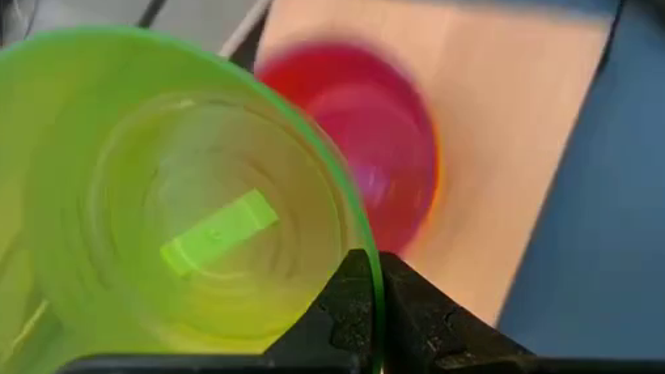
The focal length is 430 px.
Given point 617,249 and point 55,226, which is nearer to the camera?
point 55,226

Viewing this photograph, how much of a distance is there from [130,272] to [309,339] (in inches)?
4.48

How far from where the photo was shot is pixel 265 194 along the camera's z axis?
0.139m

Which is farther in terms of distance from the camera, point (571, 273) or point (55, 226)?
point (571, 273)

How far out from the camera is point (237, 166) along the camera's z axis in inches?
5.45

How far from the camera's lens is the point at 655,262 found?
212mm

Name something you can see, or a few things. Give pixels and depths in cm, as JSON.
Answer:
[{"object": "red bowl", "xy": [365, 140], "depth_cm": 23.1}]

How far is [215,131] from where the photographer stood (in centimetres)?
13.5

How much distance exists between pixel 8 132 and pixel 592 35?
0.235 meters

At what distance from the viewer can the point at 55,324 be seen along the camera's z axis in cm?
14.1

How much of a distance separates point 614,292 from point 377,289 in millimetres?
198

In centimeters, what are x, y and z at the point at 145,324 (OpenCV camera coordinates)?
(-6.6, 4.9, 14.8)

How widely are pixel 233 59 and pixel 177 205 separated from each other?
237mm

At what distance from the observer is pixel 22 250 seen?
139 millimetres

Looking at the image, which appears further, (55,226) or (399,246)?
(399,246)

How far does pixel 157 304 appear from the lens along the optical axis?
15.0 cm

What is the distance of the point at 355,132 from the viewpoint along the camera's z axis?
234mm

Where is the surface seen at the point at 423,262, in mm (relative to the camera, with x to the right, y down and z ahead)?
(48, 40, 225)
